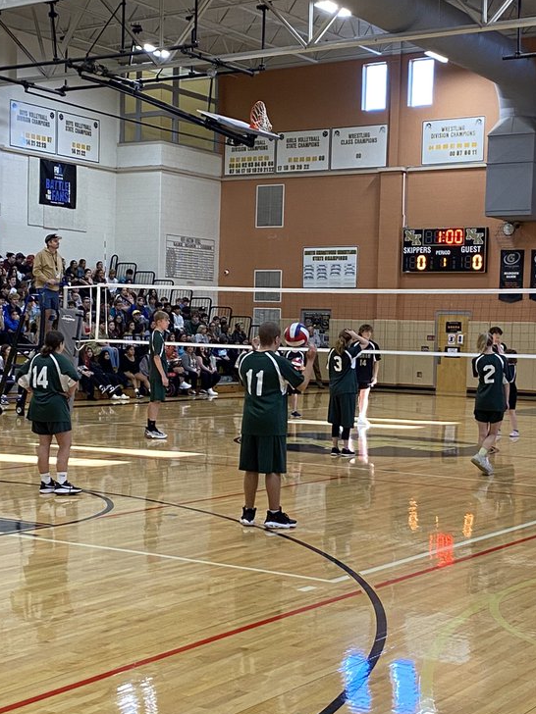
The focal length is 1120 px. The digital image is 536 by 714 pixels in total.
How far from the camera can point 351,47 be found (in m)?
30.5

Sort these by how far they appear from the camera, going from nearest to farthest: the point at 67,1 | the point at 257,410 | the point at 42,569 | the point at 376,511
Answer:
the point at 42,569 → the point at 257,410 → the point at 376,511 → the point at 67,1

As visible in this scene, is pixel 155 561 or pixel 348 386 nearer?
pixel 155 561

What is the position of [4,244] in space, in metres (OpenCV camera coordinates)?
(-6.66, -2.84, 28.10)

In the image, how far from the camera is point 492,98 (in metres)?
29.7

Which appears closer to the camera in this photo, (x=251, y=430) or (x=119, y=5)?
(x=251, y=430)

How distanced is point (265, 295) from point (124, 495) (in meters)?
22.2

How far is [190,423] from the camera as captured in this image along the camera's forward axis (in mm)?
19273

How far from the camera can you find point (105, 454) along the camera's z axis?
14.2 m

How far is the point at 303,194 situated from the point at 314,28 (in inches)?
237

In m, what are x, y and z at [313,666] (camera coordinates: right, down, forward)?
(0.22, 1.50, 5.37)

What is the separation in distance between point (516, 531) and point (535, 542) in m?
0.57

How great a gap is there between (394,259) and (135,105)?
8.58m

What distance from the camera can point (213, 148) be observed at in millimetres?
33796

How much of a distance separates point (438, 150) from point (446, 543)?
75.3 ft

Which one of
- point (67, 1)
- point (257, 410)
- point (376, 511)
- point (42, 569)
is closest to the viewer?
point (42, 569)

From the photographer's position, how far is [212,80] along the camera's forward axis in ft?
109

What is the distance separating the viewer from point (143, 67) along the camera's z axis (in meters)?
25.1

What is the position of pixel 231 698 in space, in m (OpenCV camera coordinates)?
(-0.16, 1.49, 4.83)

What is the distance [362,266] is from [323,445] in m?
16.0

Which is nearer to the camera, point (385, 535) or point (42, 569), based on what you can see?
point (42, 569)

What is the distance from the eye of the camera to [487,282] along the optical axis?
30.1m

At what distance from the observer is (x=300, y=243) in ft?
107
